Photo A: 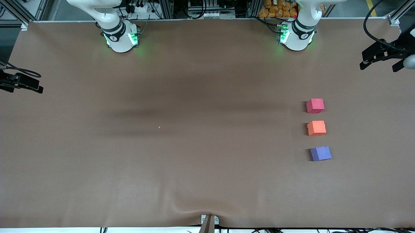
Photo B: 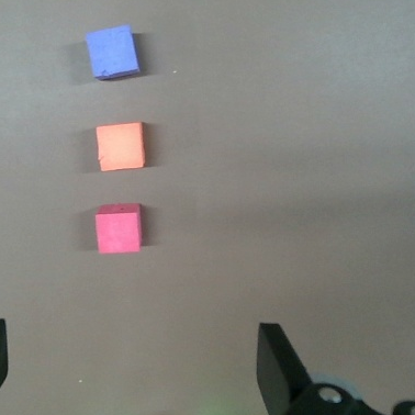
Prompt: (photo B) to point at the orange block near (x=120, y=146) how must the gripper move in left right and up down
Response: 46 millimeters to the left, 79 millimeters up.

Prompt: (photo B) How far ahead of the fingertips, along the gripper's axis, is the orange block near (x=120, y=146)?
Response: About 433 millimeters.

